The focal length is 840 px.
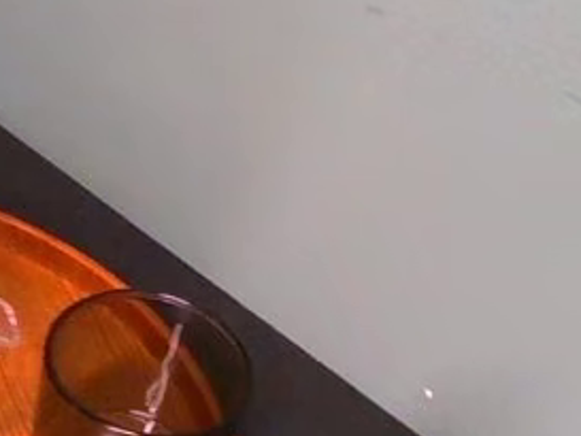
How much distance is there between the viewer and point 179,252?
42.8 centimetres

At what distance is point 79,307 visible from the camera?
0.262 meters

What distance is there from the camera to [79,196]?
0.450 m

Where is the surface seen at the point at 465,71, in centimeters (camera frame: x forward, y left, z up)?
(31.8, -6.0, 5.1)

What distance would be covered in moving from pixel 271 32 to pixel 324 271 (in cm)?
10.3

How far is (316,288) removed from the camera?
382mm

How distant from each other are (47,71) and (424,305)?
9.54 inches

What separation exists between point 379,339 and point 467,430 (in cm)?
5.3

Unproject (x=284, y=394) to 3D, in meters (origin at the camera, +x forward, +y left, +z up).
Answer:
(0.357, 0.003, -0.076)

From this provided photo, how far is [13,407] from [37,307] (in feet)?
0.201

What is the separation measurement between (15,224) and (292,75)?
139 millimetres

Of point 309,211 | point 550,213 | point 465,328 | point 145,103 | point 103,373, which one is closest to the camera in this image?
point 103,373

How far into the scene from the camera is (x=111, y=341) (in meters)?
0.276

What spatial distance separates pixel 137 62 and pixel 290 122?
9.3cm

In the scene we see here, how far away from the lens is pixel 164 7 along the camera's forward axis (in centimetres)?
39.3

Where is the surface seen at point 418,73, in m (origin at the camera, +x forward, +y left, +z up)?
(0.328, -0.046, 0.052)

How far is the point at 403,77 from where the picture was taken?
33.2cm

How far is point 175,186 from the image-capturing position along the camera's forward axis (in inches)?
16.48

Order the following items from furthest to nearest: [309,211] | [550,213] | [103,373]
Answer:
1. [309,211]
2. [550,213]
3. [103,373]

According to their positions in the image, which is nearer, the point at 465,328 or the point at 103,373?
the point at 103,373

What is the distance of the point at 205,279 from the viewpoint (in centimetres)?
41.9

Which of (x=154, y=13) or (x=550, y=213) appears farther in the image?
(x=154, y=13)

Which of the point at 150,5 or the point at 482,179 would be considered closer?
the point at 482,179
